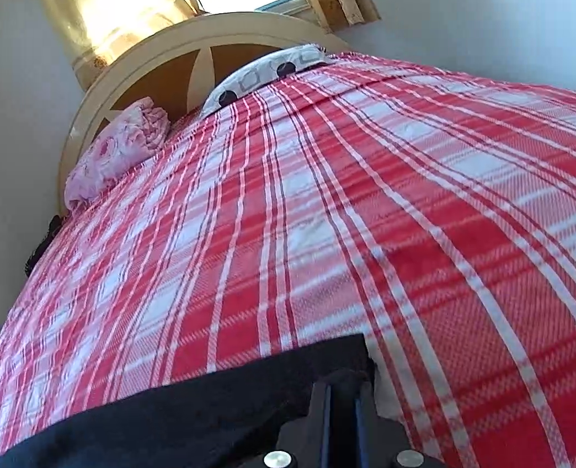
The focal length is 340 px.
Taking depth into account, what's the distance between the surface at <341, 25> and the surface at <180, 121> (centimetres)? 95.2 cm.
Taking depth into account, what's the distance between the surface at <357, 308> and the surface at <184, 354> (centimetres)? 13.2 cm.
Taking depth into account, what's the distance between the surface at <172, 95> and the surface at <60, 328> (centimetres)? 146.9 cm.
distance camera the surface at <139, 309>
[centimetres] 34.9 cm.
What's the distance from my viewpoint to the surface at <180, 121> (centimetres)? 163.7 cm.
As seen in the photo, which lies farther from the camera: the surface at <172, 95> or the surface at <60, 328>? The surface at <172, 95>.
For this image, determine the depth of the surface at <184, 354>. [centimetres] 23.1 cm.
